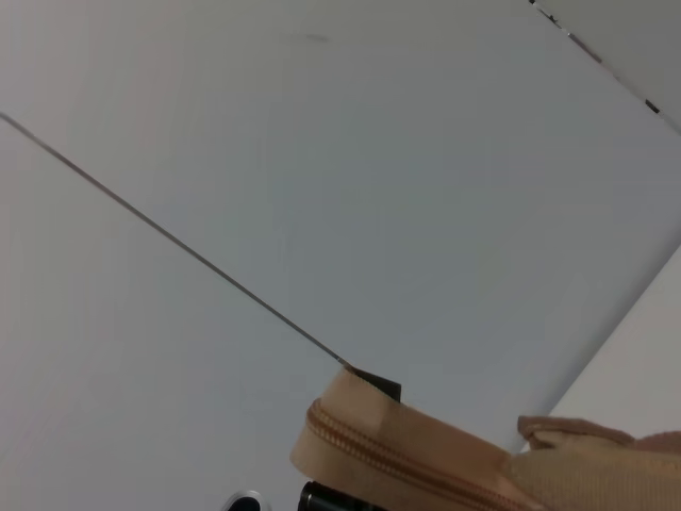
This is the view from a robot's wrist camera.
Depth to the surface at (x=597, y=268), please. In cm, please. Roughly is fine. 67
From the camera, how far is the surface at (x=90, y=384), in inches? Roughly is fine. 25
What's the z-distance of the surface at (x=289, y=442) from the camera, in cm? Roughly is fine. 66
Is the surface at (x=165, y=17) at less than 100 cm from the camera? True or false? true
